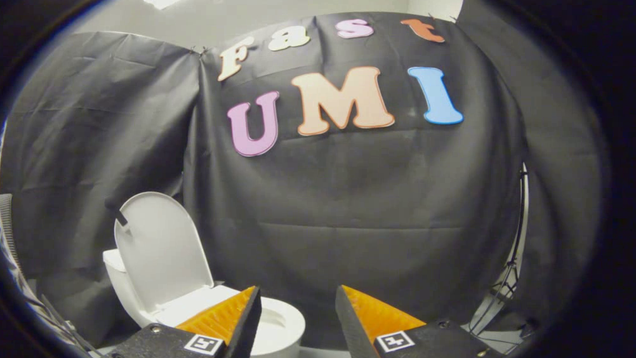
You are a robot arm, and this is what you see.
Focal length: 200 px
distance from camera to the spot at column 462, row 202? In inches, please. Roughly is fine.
It's about 21 in away.
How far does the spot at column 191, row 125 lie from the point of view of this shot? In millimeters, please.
911 mm or so.
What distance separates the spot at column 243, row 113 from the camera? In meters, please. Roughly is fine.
It's about 0.83 m away.
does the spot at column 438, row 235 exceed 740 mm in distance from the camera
no
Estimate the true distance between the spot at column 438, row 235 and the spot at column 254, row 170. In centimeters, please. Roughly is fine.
~72 cm
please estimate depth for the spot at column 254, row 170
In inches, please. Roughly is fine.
I'd say 31 in.
